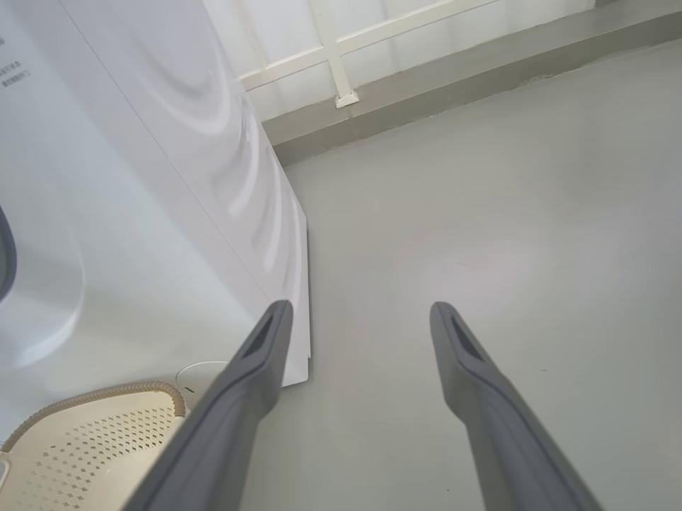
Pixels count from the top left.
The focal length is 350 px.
**Question:** Can you tell how much farther the camera is from pixel <420, 130> than from pixel <601, 301>, in centimeters? No need to be exact. Spell it out.
**Answer:** fifty-five centimetres

**Question:** Can you tell how much farther the camera is from pixel <607, 203> than from pixel <28, 201>, in centimeters? No need to be exact. Spell it out.
**Answer:** twenty-nine centimetres

**Question:** Can you tell how much farther the camera is from pixel <315, 172> than from pixel <69, 433>, in centimeters? No need to be exact. Spell it out.
**Answer:** fifty-six centimetres

**Question:** Q: distance between pixel <601, 301> and pixel <607, 203>, in centimeters? No need to be exact. Spell it out.
**Answer:** twenty-three centimetres

